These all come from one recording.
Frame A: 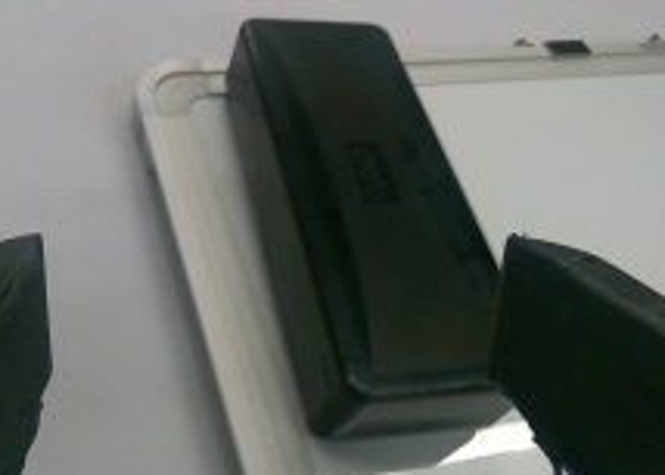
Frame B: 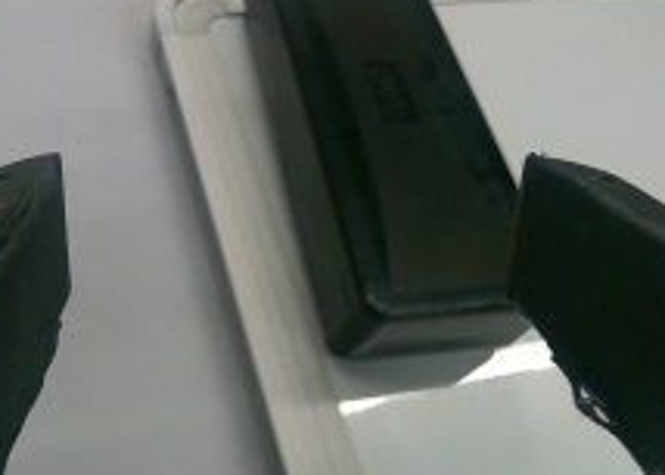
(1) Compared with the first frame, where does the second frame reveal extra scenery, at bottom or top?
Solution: Bottom
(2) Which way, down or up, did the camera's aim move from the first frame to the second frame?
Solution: Down
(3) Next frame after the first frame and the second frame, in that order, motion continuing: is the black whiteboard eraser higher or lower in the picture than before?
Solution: Higher
